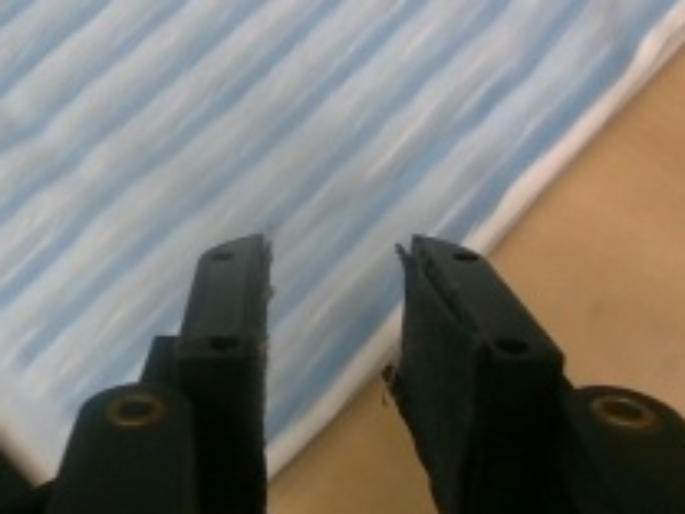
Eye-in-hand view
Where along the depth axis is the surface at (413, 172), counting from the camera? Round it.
Roughly 8 in.

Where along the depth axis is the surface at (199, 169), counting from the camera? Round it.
Roughly 8 in.

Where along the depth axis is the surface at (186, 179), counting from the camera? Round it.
Roughly 8 in.

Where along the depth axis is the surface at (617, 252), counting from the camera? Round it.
Roughly 8 in.

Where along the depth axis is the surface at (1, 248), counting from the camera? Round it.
Roughly 8 in.

